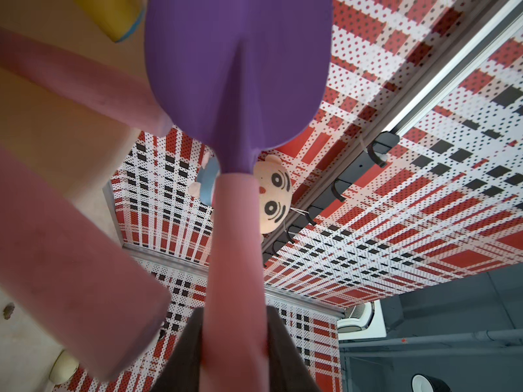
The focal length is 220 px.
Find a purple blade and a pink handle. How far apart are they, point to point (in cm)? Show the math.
Purple blade: pixel (237, 57), depth ≈ 8.6 cm
Pink handle: pixel (235, 361), depth ≈ 6.7 cm
Difference in the image plane ≈ 9.7 cm
Depth difference = 8.6 - 6.7 = 1.9 cm
Straight-line distance = √(difference in the image plane² + depth difference²) = √(9.7² + 1.9²) = 9.9 cm
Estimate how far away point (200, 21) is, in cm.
8.2
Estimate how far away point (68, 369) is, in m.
0.544
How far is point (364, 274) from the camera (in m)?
0.666
